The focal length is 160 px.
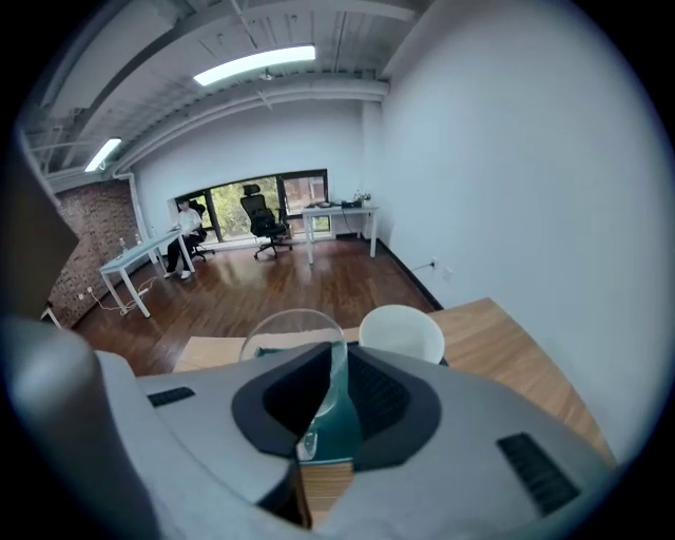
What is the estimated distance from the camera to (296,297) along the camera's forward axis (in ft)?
5.47

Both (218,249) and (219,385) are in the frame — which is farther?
(218,249)

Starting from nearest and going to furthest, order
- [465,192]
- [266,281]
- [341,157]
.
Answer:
[465,192] → [266,281] → [341,157]

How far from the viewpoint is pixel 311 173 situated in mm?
2749

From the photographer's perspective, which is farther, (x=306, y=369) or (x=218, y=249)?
(x=218, y=249)

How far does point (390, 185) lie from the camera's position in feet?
6.47

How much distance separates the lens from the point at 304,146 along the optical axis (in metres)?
2.37

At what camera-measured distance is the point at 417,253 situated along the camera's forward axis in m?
1.59

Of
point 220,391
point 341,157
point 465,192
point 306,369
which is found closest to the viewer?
point 220,391

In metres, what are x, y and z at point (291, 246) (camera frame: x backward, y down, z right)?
(-2.910, -0.406, -0.875)

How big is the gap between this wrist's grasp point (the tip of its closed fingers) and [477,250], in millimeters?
1187

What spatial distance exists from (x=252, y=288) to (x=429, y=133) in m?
2.50

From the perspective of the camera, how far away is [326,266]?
7.330 ft

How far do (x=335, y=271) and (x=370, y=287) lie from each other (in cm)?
55.0

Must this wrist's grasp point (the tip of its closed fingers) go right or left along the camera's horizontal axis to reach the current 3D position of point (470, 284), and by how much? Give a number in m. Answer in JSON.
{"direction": "right", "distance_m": 0.930}

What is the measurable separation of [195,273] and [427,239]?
351.2 cm

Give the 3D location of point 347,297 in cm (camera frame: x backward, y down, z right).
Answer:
(-161.7, 31.1, 9.7)

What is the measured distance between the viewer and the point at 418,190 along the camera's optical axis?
4.607 feet

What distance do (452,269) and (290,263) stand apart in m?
2.09

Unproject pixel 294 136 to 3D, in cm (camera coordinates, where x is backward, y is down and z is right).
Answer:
(-226.1, -229.4, -75.5)

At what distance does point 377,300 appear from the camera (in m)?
1.56

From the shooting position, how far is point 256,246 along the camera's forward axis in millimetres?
3041

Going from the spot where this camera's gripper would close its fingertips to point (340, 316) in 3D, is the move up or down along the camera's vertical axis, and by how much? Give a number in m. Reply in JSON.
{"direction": "down", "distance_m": 0.392}

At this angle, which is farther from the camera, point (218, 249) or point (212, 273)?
point (218, 249)

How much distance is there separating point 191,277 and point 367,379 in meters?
3.27

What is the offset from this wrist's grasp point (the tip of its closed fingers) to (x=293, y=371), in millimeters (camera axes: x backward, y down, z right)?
(38, -2, -15)

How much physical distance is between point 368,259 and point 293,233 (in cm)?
173.5
